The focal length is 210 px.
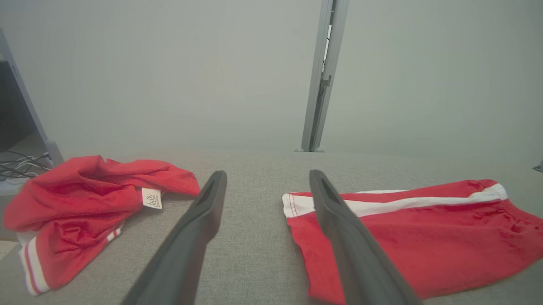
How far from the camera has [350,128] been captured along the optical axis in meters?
0.76

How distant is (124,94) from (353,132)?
0.80 meters

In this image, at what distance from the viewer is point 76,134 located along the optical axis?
74.8 centimetres

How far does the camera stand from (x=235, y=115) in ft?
2.37

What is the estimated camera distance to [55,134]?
2.445 feet

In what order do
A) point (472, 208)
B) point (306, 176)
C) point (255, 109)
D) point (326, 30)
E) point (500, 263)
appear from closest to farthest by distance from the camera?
point (500, 263), point (472, 208), point (306, 176), point (326, 30), point (255, 109)

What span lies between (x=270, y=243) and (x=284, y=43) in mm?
580

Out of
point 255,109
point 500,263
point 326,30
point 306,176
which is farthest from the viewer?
point 255,109

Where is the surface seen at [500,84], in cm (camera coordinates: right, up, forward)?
(77.8, 26.1, 66.3)

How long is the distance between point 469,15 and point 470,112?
320 mm

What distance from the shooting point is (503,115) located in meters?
0.71

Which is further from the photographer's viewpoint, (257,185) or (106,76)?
(106,76)

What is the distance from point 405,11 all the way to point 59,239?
882mm

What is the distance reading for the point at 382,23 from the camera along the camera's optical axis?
592mm

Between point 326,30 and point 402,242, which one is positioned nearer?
point 402,242

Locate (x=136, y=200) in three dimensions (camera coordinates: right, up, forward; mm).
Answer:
(-170, -49, 261)

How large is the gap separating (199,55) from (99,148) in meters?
0.53

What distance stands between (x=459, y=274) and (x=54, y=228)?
0.43 meters

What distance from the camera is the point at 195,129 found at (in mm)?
748

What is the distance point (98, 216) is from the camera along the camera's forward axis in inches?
9.51

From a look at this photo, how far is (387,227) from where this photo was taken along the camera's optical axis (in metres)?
0.24

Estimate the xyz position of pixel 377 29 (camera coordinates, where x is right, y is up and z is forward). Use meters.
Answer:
(0.314, 0.391, 0.600)
